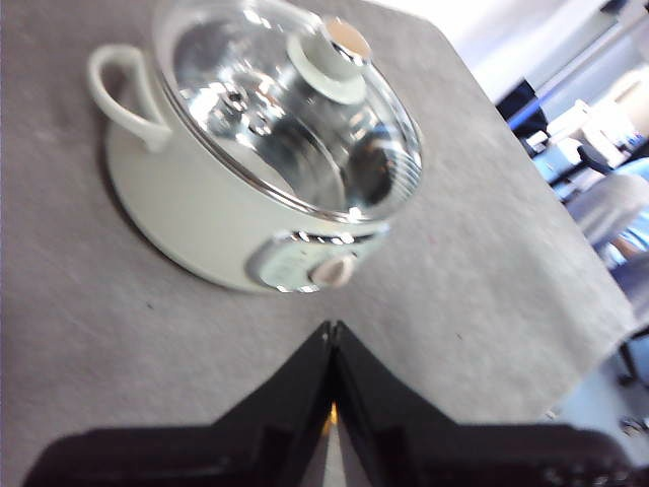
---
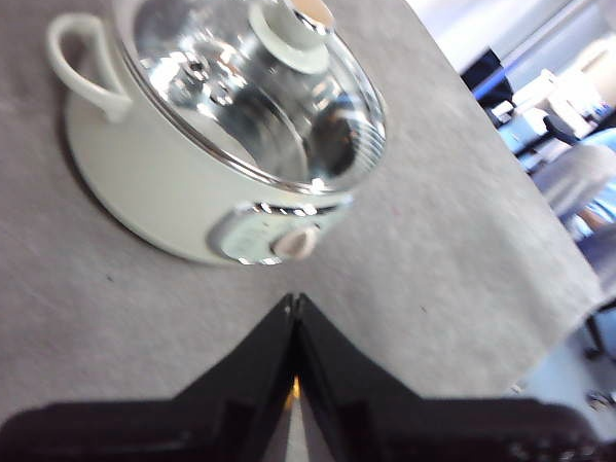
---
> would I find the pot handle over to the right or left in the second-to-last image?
left
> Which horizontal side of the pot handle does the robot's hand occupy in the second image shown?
right
